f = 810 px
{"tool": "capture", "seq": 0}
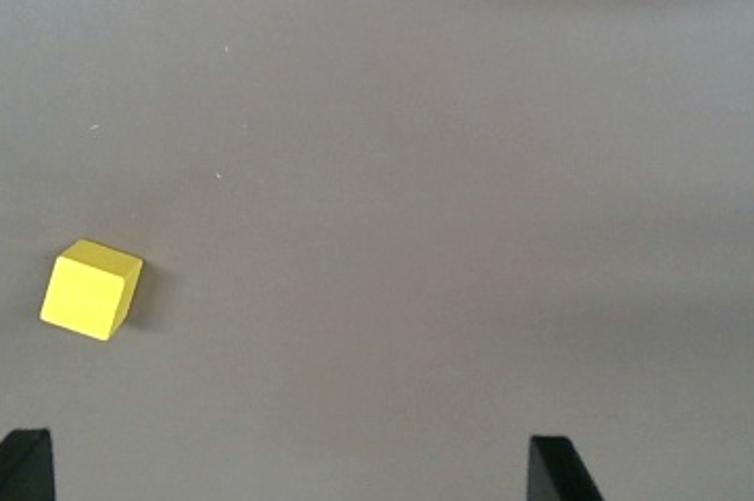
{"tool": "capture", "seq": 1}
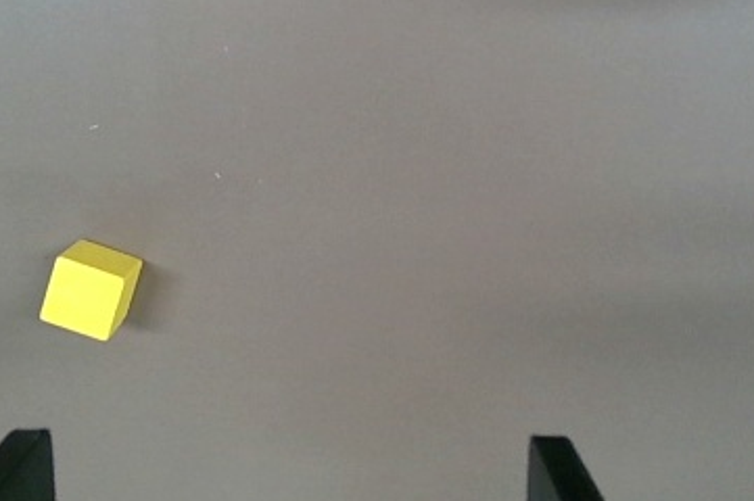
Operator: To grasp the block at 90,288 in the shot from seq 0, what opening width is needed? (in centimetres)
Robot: 5.7 cm
